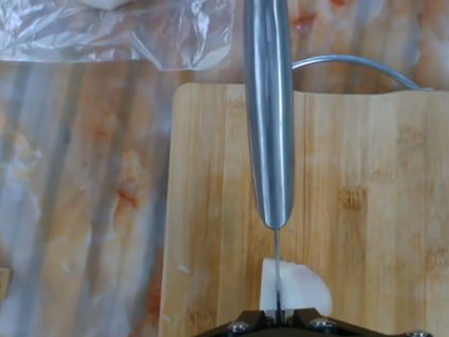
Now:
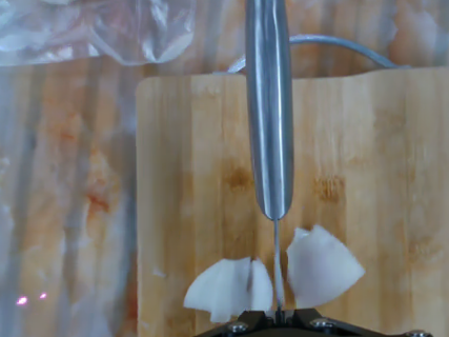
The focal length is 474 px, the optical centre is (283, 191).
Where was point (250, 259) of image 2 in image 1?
[276, 261]
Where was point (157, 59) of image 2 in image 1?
[194, 66]
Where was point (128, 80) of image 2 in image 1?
[165, 84]
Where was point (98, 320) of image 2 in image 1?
[118, 314]
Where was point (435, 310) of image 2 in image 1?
[448, 318]
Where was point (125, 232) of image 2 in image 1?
[151, 228]
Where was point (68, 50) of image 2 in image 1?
[110, 52]
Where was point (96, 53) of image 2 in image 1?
[136, 57]
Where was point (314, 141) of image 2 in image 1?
[341, 152]
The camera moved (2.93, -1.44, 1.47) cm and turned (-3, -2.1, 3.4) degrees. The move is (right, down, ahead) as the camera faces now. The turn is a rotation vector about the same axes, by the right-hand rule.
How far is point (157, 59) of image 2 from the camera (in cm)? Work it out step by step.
Same point in image 1: (194, 66)
Lens distortion: small
Corrected for the turn = (194, 66) rotated by (3, 2.1, -3.4) degrees = (203, 45)
Disparity in x = 203 - 157 = 46 px
Pixels from centre = 203 - 283 = -80 px
Depth = (focal length * move right - pixels from centre * move ahead) / disparity = (474 * 2.93 - (-80) * 1.47) / 46 = (1388.82 - (-117.6)) / 46 = 1506.42 / 46 = 32.7 cm
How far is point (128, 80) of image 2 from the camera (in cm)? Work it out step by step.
Same point in image 1: (165, 84)
Lens distortion: small
Corrected for the turn = (165, 84) rotated by (3, 2.1, -3.4) degrees = (175, 65)
Disparity in x = 175 - 128 = 47 px
Pixels from centre = 175 - 283 = -108 px
Depth = (focal length * move right - pixels from centre * move ahead) / disparity = (474 * 2.93 - (-108) * 1.47) / 47 = (1388.82 - (-158.76)) / 47 = 1547.58 / 47 = 32.9 cm
